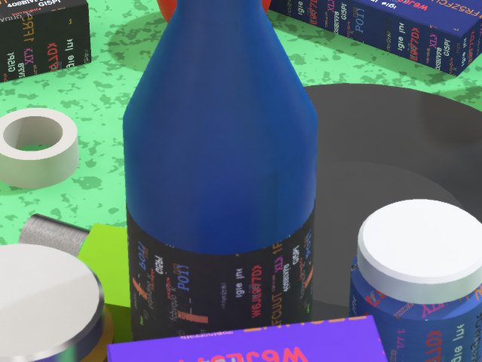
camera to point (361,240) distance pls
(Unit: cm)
80.2
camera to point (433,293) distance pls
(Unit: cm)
78.5
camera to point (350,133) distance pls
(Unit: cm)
103.3
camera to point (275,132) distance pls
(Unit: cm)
71.5
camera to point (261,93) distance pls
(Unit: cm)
70.9
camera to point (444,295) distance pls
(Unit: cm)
78.7
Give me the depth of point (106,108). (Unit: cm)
107.0
